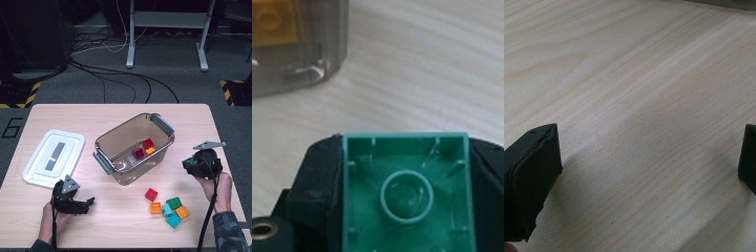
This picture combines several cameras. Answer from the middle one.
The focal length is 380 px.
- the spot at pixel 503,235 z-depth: 3 in
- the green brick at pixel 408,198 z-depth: 4 in
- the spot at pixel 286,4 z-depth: 8 in
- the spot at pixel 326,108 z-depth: 8 in
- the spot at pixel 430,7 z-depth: 10 in
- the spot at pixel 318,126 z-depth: 8 in
